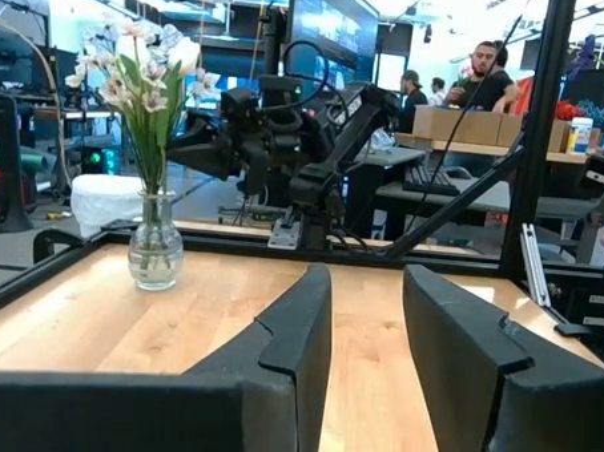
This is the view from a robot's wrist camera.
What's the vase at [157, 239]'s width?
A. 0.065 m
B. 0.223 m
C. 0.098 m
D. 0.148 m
A
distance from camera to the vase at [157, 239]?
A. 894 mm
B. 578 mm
B
